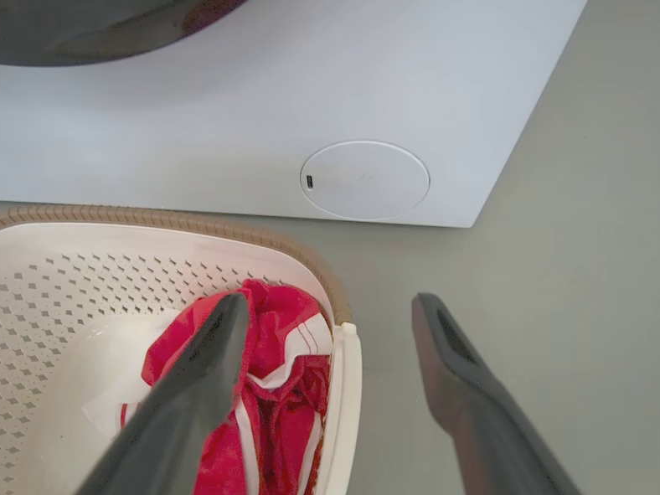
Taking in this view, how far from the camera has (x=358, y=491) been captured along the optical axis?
12.19 inches

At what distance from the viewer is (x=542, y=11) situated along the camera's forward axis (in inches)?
9.27

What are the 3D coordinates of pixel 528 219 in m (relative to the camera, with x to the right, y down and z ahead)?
(0.202, -0.029, 0.425)

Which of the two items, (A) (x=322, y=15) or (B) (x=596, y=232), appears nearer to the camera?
(A) (x=322, y=15)

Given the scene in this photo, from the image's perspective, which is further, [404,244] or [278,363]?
[404,244]

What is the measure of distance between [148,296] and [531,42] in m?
0.32

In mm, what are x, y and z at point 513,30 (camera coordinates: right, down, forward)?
(106, -126, 246)

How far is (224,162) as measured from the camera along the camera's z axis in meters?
0.35

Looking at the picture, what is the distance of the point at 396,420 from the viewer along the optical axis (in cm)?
33.6

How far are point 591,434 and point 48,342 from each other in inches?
17.62

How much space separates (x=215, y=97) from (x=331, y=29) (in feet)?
0.32

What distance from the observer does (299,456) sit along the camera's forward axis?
23.7 centimetres

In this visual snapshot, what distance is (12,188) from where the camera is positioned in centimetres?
40.3

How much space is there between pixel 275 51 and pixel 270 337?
0.582ft

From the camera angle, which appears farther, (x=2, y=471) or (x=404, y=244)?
(x=404, y=244)

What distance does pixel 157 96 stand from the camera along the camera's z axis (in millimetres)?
295

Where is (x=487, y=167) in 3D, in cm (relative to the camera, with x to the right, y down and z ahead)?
(13.1, -6.7, 35.0)

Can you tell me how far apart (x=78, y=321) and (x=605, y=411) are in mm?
445

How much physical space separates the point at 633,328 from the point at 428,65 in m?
0.29

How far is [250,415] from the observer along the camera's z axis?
233mm

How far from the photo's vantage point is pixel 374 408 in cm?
34.1
